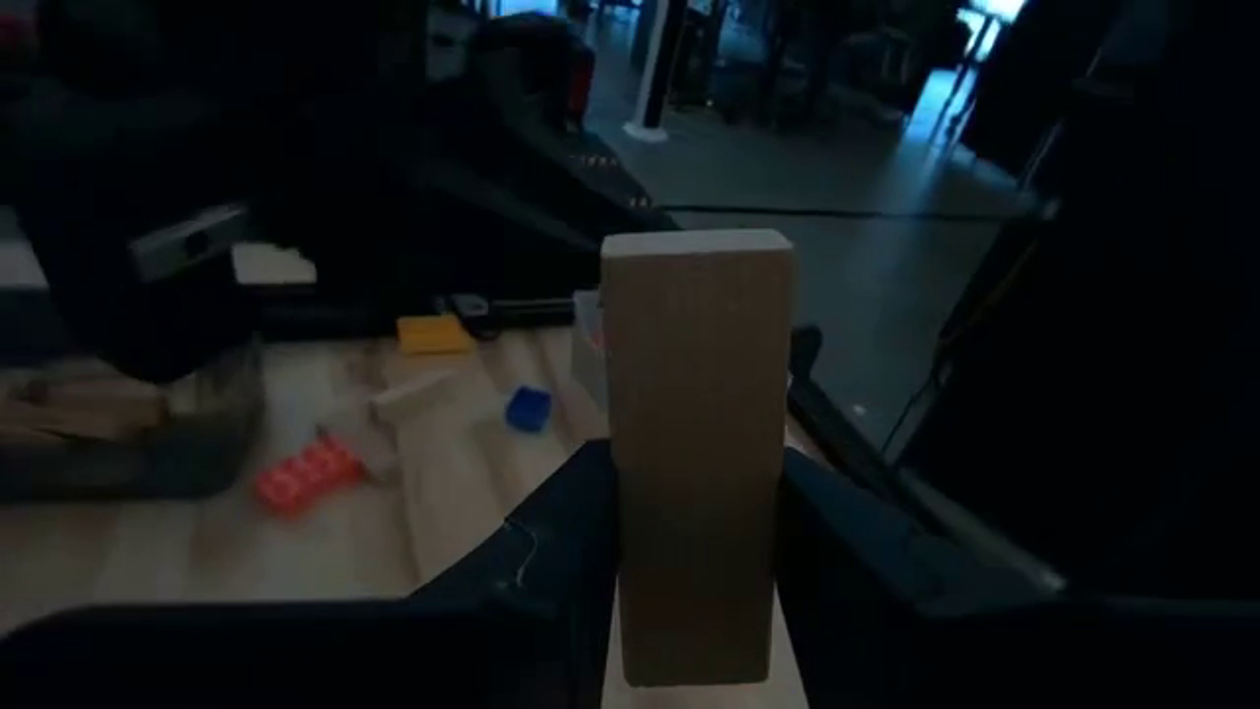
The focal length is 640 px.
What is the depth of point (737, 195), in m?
3.462
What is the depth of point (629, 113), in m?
4.185
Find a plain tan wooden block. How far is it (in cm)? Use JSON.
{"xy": [697, 284], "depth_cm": 8.5}
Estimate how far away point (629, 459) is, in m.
0.094
